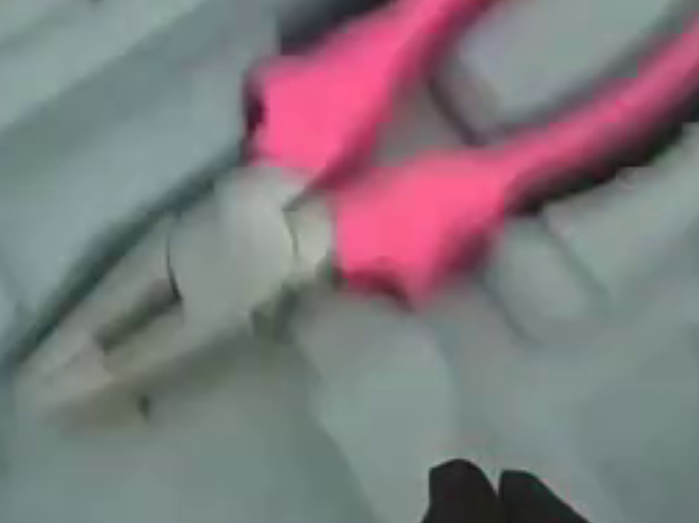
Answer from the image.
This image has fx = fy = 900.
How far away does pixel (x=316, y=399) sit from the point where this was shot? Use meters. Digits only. 0.157
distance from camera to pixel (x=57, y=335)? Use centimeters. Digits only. 15.4
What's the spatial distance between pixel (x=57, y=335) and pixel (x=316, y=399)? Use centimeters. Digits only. 4.4
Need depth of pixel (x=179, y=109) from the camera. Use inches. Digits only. 6.3
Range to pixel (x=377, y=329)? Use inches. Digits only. 6.3
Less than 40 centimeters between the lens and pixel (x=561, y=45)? Yes
